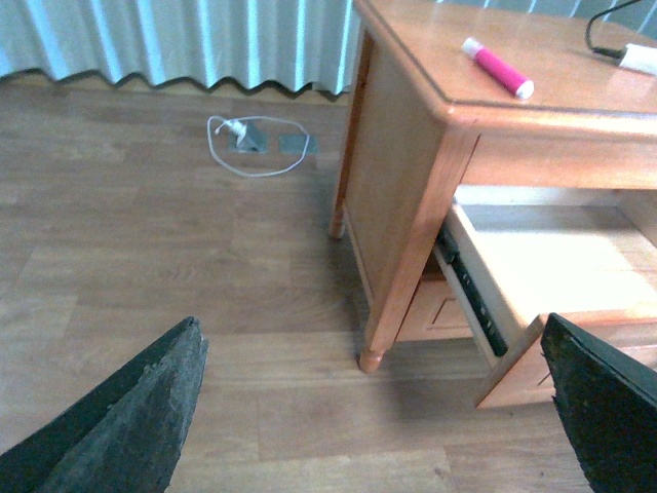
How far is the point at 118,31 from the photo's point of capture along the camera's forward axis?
134.3cm

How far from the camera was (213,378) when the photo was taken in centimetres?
69.7

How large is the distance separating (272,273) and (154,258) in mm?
257

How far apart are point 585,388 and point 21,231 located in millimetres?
1092

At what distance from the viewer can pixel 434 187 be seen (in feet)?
1.42

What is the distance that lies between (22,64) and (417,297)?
5.166 feet

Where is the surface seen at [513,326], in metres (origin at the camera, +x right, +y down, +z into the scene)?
(0.167, 0.066, 0.366)

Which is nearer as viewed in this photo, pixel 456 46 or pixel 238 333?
pixel 456 46

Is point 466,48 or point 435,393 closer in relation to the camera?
point 466,48

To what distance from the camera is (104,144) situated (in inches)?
46.19

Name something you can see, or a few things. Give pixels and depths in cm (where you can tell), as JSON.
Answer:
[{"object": "marker", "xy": [498, 69], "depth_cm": 41.2}, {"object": "white cord", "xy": [246, 154]}, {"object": "wooden floor", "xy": [154, 257], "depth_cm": 88.3}, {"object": "open drawer", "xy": [554, 257], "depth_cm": 55.5}]

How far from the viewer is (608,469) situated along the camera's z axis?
80 mm

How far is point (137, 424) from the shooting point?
0.231 feet

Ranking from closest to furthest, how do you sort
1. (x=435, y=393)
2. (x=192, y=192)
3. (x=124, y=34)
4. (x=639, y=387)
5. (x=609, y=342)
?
(x=639, y=387), (x=609, y=342), (x=435, y=393), (x=192, y=192), (x=124, y=34)

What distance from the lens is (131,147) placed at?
118.2cm

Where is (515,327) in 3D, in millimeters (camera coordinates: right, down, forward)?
(167, 67, 363)

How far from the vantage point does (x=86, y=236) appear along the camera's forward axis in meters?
0.91

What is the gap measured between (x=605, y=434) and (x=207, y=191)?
107.5 centimetres
